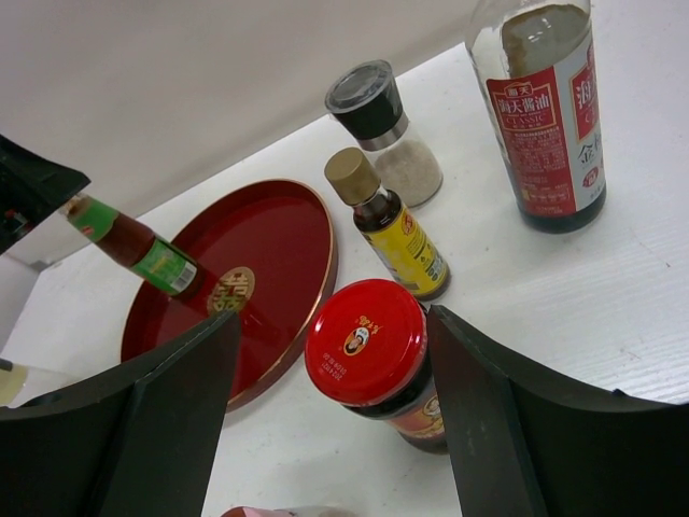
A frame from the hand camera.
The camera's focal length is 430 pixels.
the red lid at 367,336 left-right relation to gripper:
right
